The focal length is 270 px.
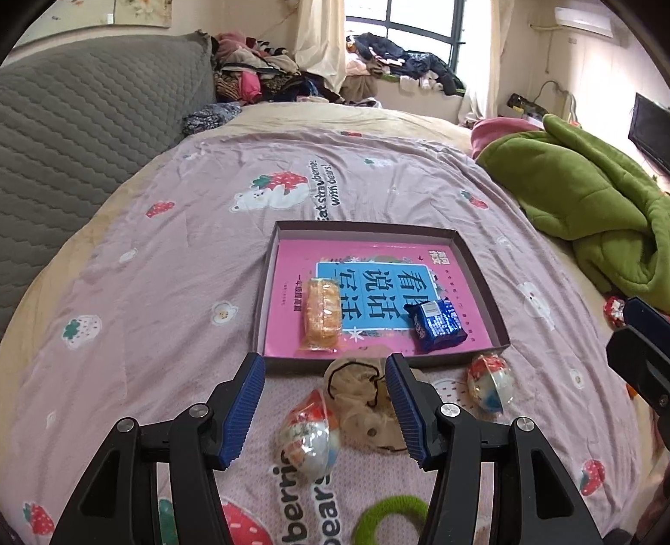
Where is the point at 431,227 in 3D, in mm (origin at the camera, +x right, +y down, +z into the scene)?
(157, -74, 411)

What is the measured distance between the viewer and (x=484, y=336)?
0.979 ft

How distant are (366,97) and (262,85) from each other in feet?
3.903

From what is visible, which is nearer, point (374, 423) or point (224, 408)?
point (224, 408)

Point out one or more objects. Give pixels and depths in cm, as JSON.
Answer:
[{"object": "beige pouch", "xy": [361, 399], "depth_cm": 20.4}, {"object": "orange snack packet", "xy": [323, 313], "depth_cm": 28.4}, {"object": "tray", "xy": [460, 281], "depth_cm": 36.6}]

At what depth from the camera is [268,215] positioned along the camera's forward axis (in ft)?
1.451

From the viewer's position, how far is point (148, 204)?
0.457 m

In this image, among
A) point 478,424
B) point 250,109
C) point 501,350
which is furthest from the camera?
point 250,109

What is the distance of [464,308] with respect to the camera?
0.331m

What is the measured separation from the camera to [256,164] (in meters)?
0.588

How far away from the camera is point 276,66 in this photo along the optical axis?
1.423 m

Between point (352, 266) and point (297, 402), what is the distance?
0.202 metres

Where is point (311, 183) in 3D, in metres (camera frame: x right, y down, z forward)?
(-0.049, -0.185, 0.530)

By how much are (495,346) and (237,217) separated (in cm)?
44.4

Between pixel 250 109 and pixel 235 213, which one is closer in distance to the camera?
pixel 235 213

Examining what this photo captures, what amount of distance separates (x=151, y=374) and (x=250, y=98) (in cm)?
163.2

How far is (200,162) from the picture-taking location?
23.44 inches

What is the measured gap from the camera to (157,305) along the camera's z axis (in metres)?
0.290
